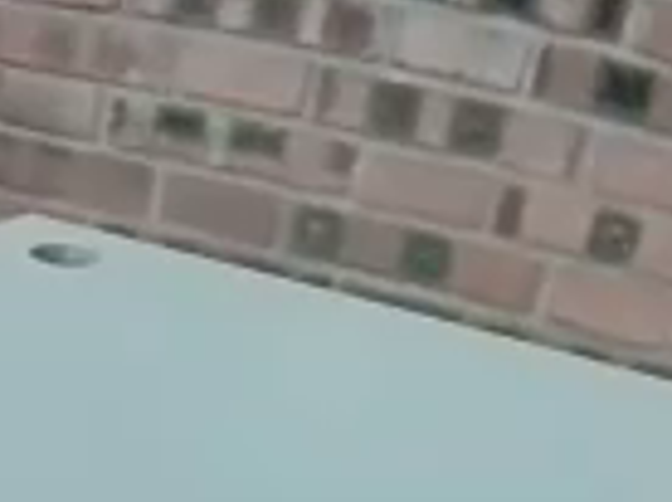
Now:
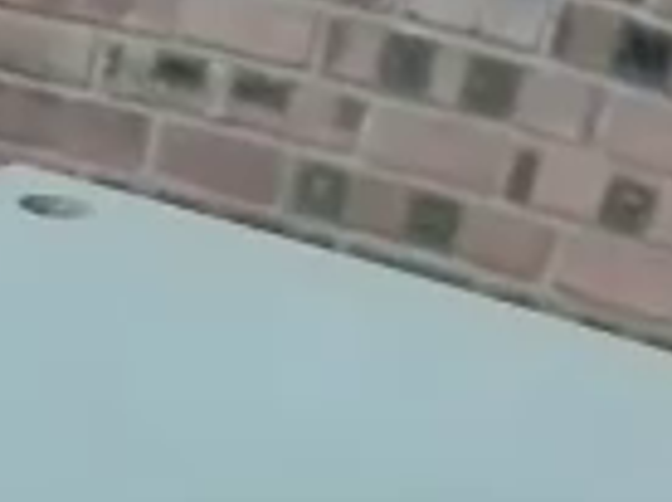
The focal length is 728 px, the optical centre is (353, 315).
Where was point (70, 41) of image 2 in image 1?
[76, 97]
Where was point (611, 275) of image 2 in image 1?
[600, 304]
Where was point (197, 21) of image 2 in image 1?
[195, 75]
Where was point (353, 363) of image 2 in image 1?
[342, 398]
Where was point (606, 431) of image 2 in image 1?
[587, 456]
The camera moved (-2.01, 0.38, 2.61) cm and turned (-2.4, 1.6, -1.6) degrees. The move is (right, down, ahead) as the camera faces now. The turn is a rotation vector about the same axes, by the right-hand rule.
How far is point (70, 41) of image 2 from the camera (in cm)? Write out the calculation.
In image 1: (76, 97)
Lens distortion: too large to triangulate
Depth ≈ 59.7 cm
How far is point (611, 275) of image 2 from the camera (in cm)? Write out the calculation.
In image 1: (600, 304)
Lens distortion: too large to triangulate
Depth ≈ 60.7 cm
